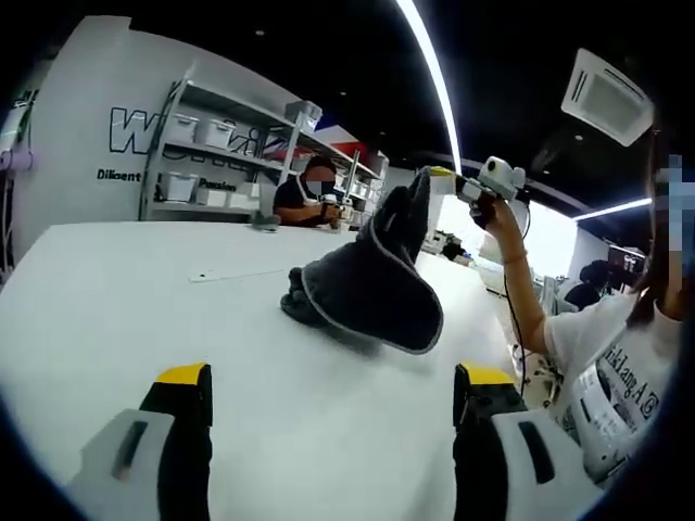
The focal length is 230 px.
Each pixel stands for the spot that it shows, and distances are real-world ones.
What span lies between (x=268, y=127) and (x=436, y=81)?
2.166 meters

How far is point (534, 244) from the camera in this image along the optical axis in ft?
14.090

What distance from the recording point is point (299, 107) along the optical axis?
2493mm

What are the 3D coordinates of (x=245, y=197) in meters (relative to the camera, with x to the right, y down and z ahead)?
(-1.022, -0.704, 2.246)

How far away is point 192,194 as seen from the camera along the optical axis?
2.129 meters

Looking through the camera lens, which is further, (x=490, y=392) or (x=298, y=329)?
(x=298, y=329)

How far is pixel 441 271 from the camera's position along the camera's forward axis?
1.102 m

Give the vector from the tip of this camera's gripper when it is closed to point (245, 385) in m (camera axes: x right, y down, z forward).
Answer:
(-0.088, 0.067, 0.057)

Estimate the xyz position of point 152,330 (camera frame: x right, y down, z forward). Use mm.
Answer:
(-223, 81, 194)

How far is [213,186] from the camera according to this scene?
7.801ft

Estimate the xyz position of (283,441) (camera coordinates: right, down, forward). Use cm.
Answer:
(-4.4, 13.9, 13.4)

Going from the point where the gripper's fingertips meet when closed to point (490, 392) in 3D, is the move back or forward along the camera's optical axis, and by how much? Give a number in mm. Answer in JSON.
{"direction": "back", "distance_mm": 50}

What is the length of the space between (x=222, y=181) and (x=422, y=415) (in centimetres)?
300.8

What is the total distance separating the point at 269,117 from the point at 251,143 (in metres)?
0.640

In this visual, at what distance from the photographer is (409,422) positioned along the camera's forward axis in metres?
0.177

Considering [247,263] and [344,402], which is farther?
[247,263]

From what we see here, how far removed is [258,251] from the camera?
647 mm

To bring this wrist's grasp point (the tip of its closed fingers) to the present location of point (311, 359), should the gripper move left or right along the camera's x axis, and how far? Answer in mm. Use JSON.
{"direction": "left", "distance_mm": 32}

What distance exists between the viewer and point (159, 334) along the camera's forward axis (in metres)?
0.193

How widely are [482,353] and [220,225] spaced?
1.042 metres

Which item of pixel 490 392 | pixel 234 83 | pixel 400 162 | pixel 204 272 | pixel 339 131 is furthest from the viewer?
pixel 400 162

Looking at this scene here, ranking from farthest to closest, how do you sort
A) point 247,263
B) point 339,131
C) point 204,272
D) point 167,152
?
point 339,131 > point 167,152 > point 247,263 > point 204,272

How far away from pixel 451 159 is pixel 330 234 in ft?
15.541

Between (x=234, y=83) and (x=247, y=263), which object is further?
(x=234, y=83)

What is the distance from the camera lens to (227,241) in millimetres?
673

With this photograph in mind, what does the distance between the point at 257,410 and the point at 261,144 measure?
330.2 cm

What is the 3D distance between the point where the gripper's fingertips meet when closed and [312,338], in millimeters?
184
